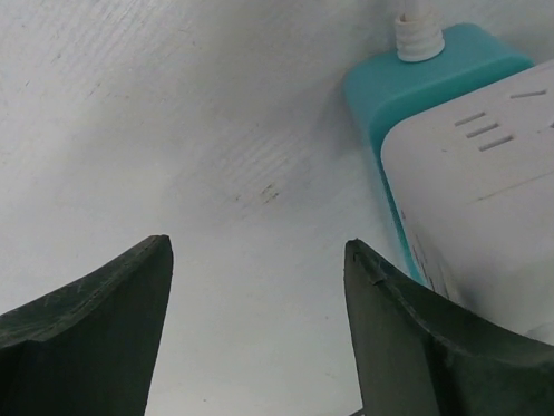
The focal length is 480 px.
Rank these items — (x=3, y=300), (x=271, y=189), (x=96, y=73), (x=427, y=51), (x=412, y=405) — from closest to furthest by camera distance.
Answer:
(x=412, y=405) < (x=427, y=51) < (x=96, y=73) < (x=271, y=189) < (x=3, y=300)

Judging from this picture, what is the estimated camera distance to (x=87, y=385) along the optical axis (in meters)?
0.085

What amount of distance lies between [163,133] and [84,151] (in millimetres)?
31

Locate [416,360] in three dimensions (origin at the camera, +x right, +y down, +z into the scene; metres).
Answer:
(0.021, 0.023, 0.073)

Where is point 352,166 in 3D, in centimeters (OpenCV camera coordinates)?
(2.8, -1.6, 18.0)

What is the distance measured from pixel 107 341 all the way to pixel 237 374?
0.171 m

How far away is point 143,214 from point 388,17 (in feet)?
0.383

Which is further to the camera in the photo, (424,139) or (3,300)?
(3,300)

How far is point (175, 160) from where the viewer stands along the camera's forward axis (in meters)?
0.178

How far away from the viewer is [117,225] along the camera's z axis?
0.196 m

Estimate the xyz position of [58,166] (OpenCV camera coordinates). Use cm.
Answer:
(-8.2, -1.6, 18.0)

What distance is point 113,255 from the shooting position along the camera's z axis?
0.675 feet

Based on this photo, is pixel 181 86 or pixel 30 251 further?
pixel 30 251

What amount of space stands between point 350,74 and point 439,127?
51 millimetres

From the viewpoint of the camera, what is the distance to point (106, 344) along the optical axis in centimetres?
9.4

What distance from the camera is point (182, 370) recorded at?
0.827ft

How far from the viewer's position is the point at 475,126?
11.1 centimetres

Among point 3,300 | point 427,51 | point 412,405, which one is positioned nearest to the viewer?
point 412,405

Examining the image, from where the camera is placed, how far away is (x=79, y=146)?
0.175m

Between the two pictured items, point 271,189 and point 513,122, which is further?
point 271,189

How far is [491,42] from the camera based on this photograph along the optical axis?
13.2 cm

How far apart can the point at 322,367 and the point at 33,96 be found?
18.3 centimetres

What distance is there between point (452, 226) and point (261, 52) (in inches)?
3.51
